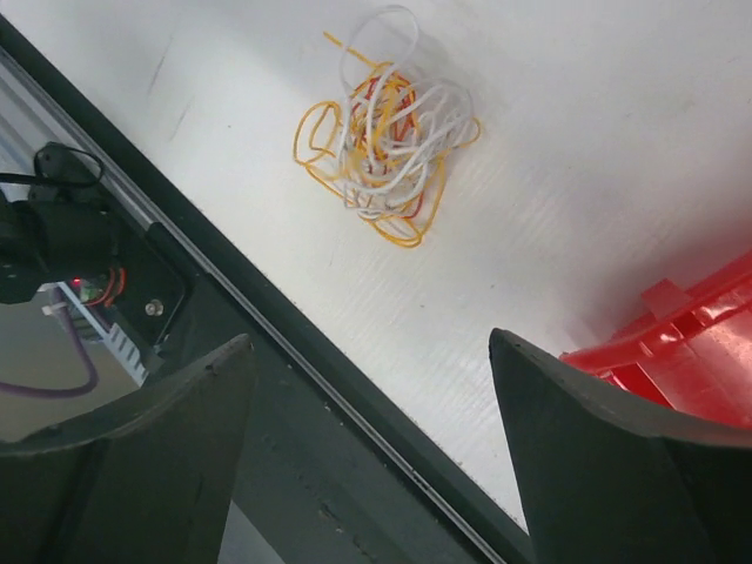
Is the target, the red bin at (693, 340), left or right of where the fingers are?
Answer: right
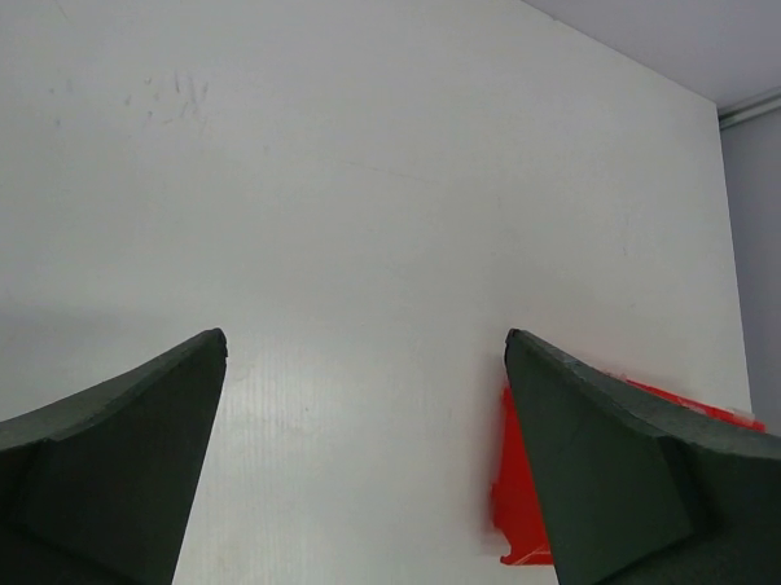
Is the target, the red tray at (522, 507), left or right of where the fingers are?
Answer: right
